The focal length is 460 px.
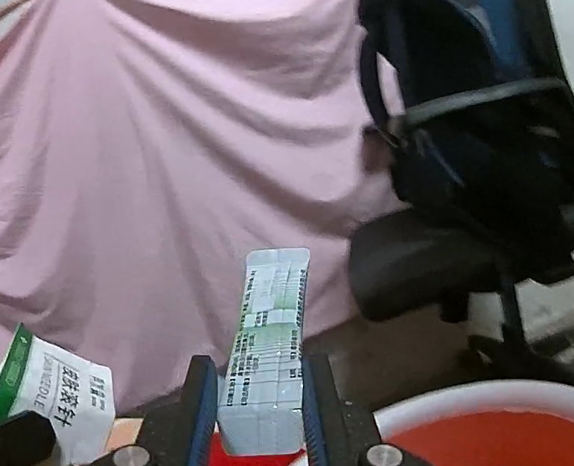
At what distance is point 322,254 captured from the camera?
3.638ft

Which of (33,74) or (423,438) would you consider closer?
(423,438)

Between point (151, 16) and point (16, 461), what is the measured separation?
1142mm

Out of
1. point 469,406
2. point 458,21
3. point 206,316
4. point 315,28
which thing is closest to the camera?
point 469,406

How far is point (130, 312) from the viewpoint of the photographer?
43.62 inches

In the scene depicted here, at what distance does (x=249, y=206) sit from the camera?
1.10 metres

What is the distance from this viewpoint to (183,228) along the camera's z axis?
43.43 inches

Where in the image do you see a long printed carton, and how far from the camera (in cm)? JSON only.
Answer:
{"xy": [270, 347], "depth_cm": 12.8}

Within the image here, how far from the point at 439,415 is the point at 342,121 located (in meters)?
0.85

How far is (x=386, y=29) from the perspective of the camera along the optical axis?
2.133ft

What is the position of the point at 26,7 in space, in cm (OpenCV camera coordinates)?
(-71.8, -65.1, 102.6)

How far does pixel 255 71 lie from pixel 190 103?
0.572ft

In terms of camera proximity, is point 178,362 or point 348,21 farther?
point 178,362

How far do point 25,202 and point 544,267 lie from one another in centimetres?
114.6

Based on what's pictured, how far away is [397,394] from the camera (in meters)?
1.18

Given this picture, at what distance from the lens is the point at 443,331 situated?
1166mm

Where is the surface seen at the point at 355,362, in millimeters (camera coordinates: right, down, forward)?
(185, 341, 1176)

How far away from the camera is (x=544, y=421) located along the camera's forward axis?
0.903 feet
